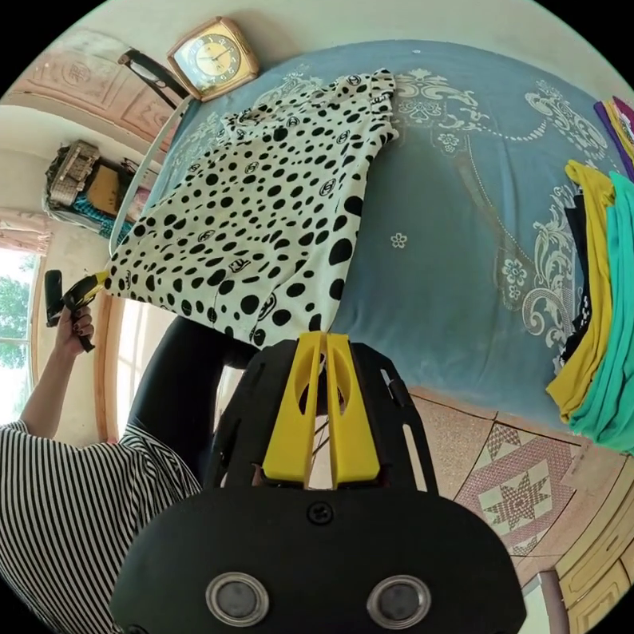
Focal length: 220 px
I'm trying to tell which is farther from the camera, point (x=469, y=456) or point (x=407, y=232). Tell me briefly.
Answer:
Point (x=469, y=456) is further.
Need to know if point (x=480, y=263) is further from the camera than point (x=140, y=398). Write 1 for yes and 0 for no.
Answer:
0
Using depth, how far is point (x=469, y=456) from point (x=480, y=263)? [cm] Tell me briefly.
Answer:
About 84.8 cm.
